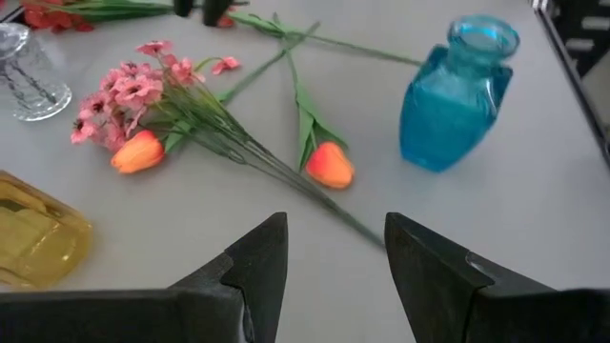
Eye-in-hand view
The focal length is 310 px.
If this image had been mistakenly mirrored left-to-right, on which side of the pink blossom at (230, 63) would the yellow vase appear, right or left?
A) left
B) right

B)

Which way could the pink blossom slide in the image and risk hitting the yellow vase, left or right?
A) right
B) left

B)

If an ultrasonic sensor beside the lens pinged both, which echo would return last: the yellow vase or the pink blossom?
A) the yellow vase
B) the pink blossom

B)

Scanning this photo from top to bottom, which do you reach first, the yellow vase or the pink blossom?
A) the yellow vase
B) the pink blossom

B)

